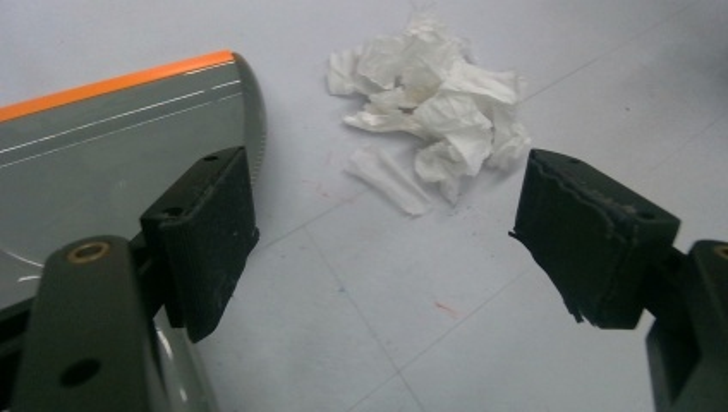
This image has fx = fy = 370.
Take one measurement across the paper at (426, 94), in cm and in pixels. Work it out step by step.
Actual span ≈ 12.3 cm
Opposite edges: (362, 46), (515, 161)
Span in the image = √((515 − 362)² + (161 − 46)²) = 191 px
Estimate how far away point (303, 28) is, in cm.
27.1
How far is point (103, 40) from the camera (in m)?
0.245
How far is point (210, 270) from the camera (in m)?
0.080
